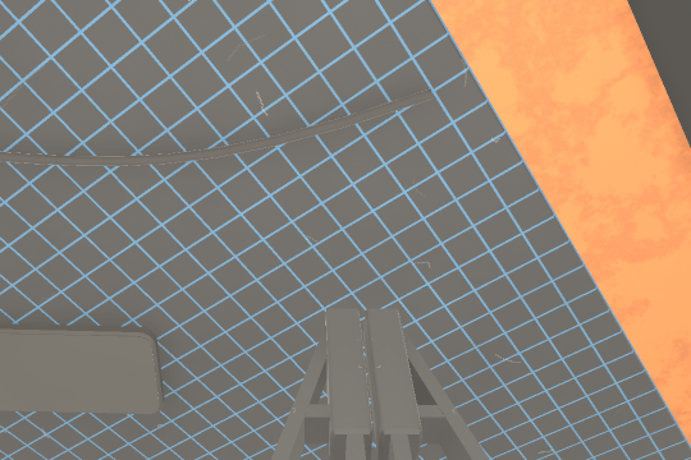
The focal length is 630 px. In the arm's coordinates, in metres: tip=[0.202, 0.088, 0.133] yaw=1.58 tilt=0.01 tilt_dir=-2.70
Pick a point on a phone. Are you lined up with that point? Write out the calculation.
Phone: pixel (44, 367)
Going straight down, the gripper lands at: (329, 35)
Gap right in the picture ≈ -0.169 m
Gap up in the picture ≈ -0.198 m
Picture right, in the arm's axes = (cos(yaw), sin(yaw)) = (cos(1.58), sin(1.58)) = (-0.009, 1.000)
Picture up, in the arm's axes = (-sin(yaw), cos(yaw)) = (-1.000, -0.009)
Move = gap right × picture right + gap up × picture up = -0.169 × (-0.009, 1.000) + (-0.198) × (-1.000, -0.009) = (0.200, -0.167) m
Goal = tip + move = (0.202, 0.088) + (0.200, -0.167) = (0.402, -0.079) m
Distance to move = √(0.200² + (-0.167)²) = 0.261 m
Lined up (within 0.02 m)? 0.261 ≥ 0.02, so no
